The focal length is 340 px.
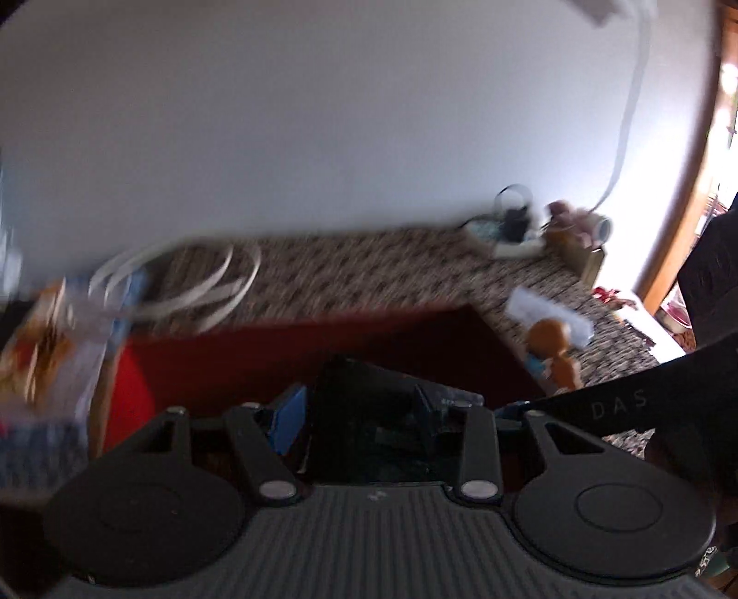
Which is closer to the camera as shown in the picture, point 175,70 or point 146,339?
point 146,339

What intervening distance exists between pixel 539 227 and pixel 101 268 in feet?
3.018

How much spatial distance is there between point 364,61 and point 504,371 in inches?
20.74

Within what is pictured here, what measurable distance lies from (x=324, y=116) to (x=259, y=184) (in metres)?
0.163

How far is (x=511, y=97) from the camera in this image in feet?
1.926

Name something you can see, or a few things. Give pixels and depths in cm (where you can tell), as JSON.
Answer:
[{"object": "white bottle", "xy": [548, 314]}, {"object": "brown toy", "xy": [551, 341], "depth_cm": 39.9}]

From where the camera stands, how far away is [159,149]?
43.7 cm

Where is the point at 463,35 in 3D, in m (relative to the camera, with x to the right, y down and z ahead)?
(0.155, -0.507, 0.476)

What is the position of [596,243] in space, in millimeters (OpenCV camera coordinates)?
(477, -141, 644)

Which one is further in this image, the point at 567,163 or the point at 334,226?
the point at 567,163

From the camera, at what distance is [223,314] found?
406 mm

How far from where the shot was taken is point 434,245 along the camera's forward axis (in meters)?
0.643

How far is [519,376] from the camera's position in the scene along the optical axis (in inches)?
9.44

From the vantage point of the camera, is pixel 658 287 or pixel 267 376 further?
pixel 658 287

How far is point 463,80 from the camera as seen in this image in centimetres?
53.9

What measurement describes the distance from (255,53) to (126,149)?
0.264m

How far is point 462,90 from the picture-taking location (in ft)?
1.810

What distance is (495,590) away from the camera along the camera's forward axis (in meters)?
0.035
